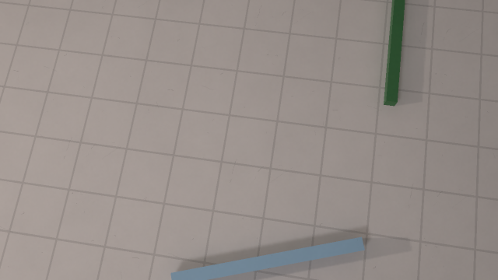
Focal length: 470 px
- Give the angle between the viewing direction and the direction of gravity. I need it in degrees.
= 15
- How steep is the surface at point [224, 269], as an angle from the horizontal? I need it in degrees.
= 0
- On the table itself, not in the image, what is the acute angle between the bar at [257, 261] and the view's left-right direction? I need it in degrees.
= 10
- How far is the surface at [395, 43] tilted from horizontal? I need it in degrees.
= 0
